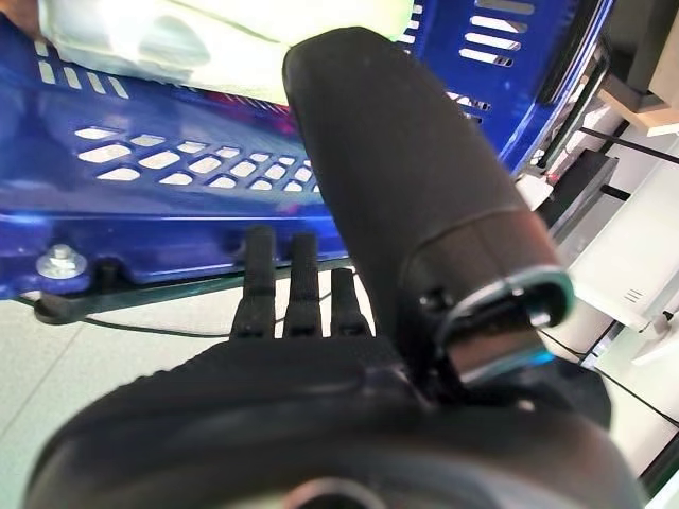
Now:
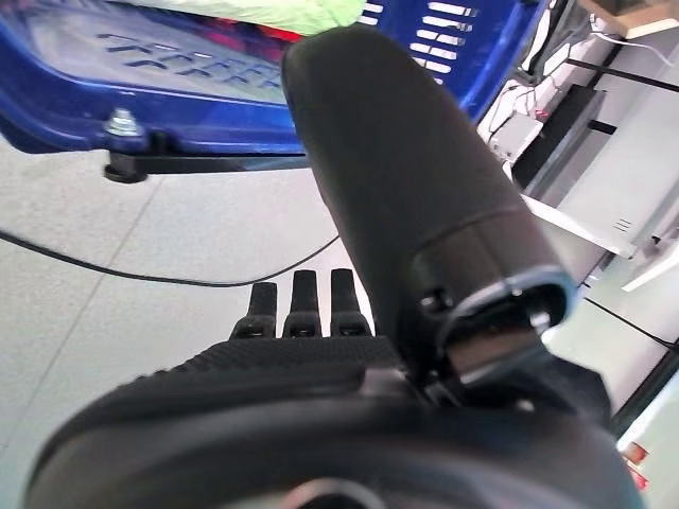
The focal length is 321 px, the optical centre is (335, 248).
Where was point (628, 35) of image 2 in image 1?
[649, 133]
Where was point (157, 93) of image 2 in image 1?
[113, 219]
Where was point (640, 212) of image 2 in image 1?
[651, 284]
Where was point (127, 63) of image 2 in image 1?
[93, 172]
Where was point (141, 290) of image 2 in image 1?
[122, 338]
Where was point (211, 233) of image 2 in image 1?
hidden
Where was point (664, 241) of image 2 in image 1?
[676, 317]
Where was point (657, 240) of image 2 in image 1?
[669, 315]
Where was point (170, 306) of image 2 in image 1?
[151, 356]
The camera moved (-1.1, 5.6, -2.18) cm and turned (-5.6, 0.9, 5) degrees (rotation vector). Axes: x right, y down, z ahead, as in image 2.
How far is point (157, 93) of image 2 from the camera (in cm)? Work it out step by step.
In image 1: (113, 219)
Lens distortion: small
Corrected for the turn = (113, 219) rotated by (5.6, -0.9, -5) degrees = (100, 207)
Disparity in y = 207 - 93 = 114 px
Pixels from centre = 207 - 248 = -41 px
Depth = (focal length × move down - pixels from centre × move ahead) / disparity = (321 × 5.6 - (-41) × (-2.18)) / 114 = (1797.6 - 89.38) / 114 = 1708.22 / 114 = 15.0 cm
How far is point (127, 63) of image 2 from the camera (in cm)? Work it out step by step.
In image 1: (93, 172)
Lens distortion: small
Corrected for the turn = (93, 172) rotated by (5.6, -0.9, -5) degrees = (71, 160)
Disparity in y = 160 - 63 = 97 px
Pixels from centre = 160 - 248 = -88 px
Depth = (focal length × move down - pixels from centre × move ahead) / disparity = (321 × 5.6 - (-88) × (-2.18)) / 97 = (1797.6 - 191.84) / 97 = 1605.76 / 97 = 16.6 cm
